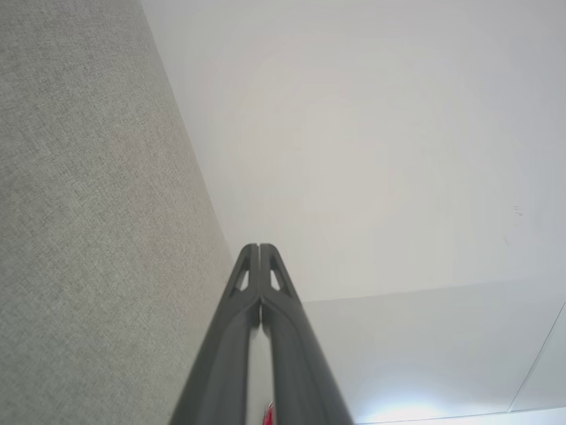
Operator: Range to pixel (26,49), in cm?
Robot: 15.2 cm
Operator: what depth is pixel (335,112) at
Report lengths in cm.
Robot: 53.5 cm
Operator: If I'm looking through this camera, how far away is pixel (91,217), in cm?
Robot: 18.5 cm
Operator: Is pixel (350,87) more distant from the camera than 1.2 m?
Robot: no
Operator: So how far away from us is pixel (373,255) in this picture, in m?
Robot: 0.701 m
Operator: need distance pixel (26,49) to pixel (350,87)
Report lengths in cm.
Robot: 46.2 cm
